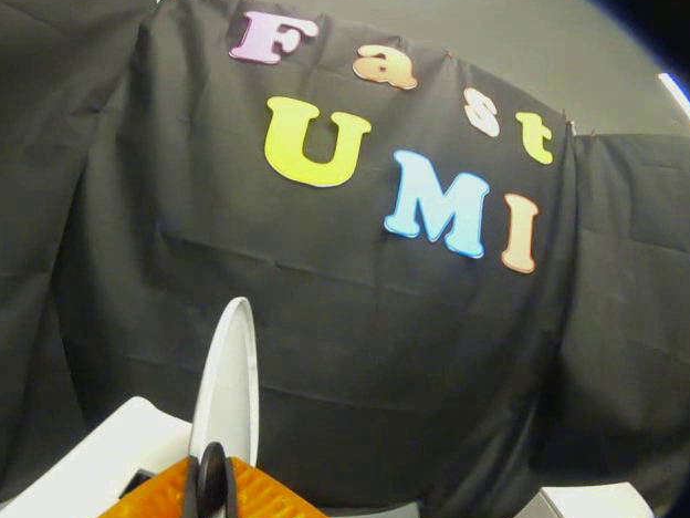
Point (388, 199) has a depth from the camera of 112.4 cm.
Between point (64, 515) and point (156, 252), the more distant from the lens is point (156, 252).
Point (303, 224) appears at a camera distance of 103.3 cm.
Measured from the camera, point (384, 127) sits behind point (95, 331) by 37.0 cm.
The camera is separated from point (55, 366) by 75.6 cm.
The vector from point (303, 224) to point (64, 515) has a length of 95.5 cm.
